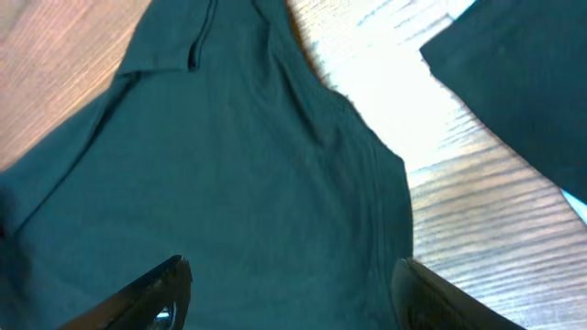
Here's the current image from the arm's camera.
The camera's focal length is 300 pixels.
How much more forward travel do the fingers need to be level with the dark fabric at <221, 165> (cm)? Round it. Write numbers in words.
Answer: eighteen centimetres
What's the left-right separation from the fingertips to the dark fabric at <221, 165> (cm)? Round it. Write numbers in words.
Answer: left seven centimetres
